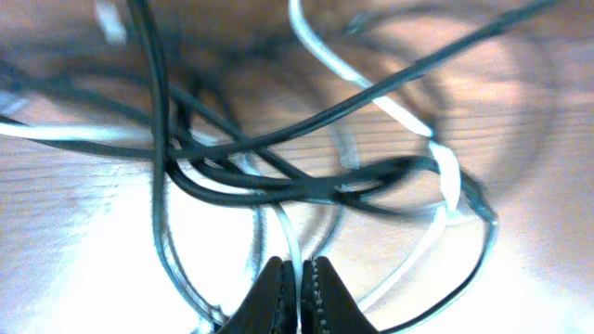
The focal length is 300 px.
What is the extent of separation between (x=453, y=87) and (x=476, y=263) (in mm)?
132

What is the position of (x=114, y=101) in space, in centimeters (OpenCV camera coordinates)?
(-7.5, -2.7, 12.2)

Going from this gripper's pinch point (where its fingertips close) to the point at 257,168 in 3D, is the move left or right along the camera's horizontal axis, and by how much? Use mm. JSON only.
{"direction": "left", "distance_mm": 20}

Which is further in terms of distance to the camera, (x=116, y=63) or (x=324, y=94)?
(x=324, y=94)

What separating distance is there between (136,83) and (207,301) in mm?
110

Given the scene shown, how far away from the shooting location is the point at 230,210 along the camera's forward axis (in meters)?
0.149

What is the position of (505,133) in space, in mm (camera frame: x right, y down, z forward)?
(140, -23, 203)

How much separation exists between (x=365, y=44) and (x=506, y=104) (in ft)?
0.373

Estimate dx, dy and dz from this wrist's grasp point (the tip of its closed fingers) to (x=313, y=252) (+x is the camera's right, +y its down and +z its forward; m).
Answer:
(0.009, 0.015, 0.076)

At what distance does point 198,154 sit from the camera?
0.134 meters

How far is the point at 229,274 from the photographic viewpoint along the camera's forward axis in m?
0.156

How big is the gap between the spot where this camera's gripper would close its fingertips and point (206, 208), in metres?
0.067

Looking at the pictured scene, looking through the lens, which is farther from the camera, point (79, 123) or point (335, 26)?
point (335, 26)

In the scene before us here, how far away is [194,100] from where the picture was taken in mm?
132

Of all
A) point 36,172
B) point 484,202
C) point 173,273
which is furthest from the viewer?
point 484,202

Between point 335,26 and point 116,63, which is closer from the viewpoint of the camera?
point 116,63

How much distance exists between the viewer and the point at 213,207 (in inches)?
5.72

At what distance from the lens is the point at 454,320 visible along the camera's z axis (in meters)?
0.228

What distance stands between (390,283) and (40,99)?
0.674 feet

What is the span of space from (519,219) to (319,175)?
0.174 meters

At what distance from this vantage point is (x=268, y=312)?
0.063m

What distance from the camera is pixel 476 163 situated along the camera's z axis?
20.0cm

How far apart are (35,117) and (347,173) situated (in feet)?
0.459

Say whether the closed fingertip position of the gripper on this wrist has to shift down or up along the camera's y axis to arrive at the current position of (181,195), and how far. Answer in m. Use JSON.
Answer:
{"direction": "up", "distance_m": 0.021}

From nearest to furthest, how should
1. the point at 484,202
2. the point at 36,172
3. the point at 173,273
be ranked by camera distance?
1. the point at 36,172
2. the point at 173,273
3. the point at 484,202

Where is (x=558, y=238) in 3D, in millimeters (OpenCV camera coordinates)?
(219, 60, 252)

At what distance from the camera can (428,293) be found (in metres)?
0.212
